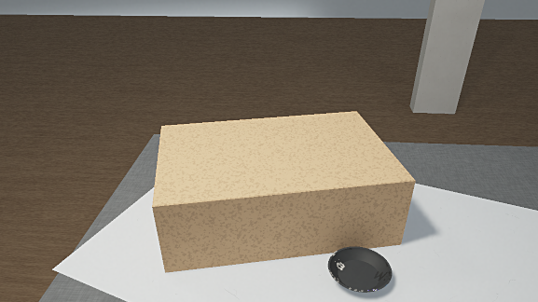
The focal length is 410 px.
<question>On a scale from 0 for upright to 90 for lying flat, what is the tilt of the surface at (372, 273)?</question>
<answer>89°.</answer>
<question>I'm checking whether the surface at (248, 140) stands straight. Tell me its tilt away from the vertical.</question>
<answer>90°.</answer>
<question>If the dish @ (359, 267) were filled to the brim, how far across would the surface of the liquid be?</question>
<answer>51 millimeters.</answer>
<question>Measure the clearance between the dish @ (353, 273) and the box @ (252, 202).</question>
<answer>5 millimeters.</answer>
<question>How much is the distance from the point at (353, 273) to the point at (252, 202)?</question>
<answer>111 millimeters.</answer>
